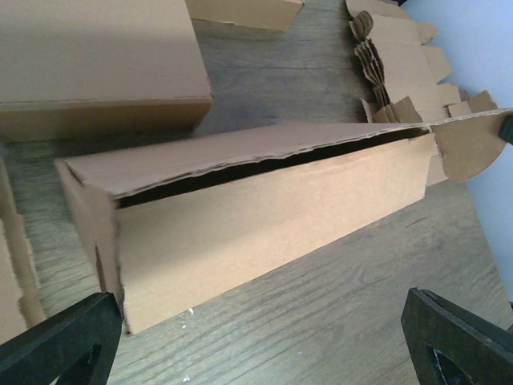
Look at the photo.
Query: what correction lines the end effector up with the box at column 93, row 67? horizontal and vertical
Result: Left 5.6 in and up 2.3 in.
